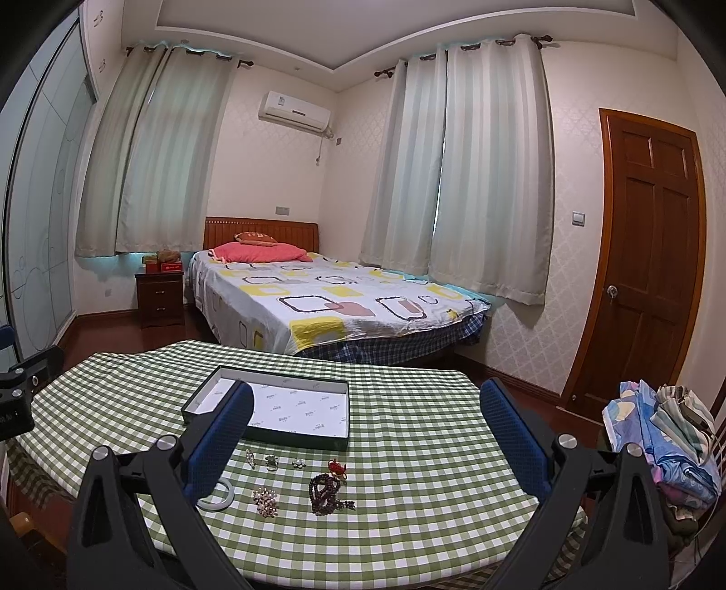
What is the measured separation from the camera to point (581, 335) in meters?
1.36

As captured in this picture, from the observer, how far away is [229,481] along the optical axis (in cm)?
33.0

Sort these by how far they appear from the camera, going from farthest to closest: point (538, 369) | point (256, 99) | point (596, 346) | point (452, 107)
point (256, 99)
point (452, 107)
point (538, 369)
point (596, 346)

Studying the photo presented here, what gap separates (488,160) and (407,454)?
6.169 ft

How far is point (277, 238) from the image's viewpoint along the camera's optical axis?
292.2 centimetres

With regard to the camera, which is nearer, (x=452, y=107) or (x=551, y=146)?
(x=551, y=146)

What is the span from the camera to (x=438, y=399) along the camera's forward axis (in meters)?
0.67

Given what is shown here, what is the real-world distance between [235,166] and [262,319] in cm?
225.9

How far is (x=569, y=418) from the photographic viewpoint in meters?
1.33

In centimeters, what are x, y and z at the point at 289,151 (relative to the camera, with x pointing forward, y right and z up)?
(277.2, -88.5, 176.6)

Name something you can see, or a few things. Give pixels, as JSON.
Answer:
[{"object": "dark bead bracelet", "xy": [327, 493]}]

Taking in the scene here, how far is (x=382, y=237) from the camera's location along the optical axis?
2458 mm

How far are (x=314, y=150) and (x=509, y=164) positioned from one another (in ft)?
7.70

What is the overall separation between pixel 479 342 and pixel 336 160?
2549mm

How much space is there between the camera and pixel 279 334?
0.90 metres

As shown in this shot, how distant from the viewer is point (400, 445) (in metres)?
0.48

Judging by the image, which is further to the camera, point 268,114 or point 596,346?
point 268,114

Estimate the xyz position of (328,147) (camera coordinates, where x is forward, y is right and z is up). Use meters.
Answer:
(3.069, -0.479, 1.965)
